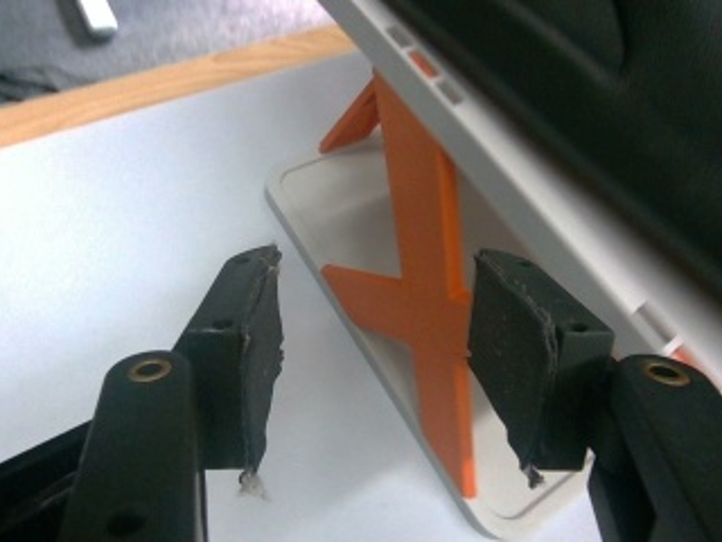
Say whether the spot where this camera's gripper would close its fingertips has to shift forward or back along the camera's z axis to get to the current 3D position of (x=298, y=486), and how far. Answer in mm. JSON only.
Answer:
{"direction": "forward", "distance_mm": 133}

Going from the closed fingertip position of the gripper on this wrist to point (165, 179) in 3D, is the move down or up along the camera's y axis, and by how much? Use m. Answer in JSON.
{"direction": "up", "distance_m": 0.068}

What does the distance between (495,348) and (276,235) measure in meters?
0.233

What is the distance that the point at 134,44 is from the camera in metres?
1.222

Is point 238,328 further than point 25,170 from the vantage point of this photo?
No

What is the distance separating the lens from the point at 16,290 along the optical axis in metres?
0.265

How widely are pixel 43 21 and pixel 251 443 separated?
1525mm

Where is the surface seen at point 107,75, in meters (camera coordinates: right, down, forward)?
(-0.623, -0.479, 1.159)

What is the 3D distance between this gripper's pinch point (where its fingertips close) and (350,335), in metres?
0.179

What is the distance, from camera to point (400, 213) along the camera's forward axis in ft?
0.648

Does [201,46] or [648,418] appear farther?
[201,46]

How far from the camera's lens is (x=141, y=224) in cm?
29.8

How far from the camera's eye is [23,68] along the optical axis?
112.6 cm

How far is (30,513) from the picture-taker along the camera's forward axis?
0.191ft

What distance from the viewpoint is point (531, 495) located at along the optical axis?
26.0 centimetres

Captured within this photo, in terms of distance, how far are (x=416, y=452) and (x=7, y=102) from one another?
1271 mm

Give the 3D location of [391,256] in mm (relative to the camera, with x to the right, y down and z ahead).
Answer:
(19, -9, 311)

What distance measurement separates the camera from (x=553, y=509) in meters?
0.258

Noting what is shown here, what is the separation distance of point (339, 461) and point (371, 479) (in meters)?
0.019

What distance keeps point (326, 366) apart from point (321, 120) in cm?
18.8

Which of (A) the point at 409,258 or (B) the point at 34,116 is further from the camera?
(B) the point at 34,116

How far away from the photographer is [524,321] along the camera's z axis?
8.6 centimetres

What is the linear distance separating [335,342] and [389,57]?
0.558ft

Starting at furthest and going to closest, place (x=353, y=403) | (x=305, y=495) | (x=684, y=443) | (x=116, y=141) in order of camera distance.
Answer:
(x=116, y=141)
(x=353, y=403)
(x=305, y=495)
(x=684, y=443)

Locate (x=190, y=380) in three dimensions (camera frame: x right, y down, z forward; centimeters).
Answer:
(-2.4, 1.5, 6.7)

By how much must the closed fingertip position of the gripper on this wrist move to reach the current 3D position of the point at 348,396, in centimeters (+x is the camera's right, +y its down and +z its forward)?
(-1.0, 6.2, 15.9)

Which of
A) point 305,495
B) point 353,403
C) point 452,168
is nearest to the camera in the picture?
point 452,168
